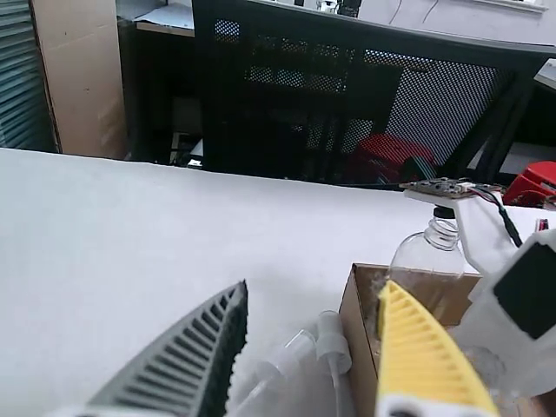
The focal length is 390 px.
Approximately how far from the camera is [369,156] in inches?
31.47

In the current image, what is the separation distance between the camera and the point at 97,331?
0.32m

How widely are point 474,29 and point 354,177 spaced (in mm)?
1781

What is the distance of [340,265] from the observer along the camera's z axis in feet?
1.39

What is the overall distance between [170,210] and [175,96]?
169.5 centimetres

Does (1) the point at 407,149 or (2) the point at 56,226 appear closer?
(2) the point at 56,226

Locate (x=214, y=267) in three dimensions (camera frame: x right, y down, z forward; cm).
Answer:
(-6.6, 5.8, 40.2)

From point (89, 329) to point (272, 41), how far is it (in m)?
0.54

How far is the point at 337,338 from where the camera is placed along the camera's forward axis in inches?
12.34

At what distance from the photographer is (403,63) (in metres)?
0.68

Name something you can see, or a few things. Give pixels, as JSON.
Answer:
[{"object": "box", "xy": [363, 300]}, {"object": "upright clear bottle", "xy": [432, 253]}]

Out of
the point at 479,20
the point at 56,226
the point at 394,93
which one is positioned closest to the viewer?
the point at 56,226

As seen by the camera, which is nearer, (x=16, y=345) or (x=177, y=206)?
(x=16, y=345)

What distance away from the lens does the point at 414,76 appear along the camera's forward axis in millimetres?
683

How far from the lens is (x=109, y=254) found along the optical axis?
401 millimetres

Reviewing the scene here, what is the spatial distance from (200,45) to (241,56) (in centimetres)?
7.1

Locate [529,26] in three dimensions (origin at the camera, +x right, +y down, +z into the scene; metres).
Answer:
(1.330, -0.978, 2.074)

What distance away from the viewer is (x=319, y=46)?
0.66 meters
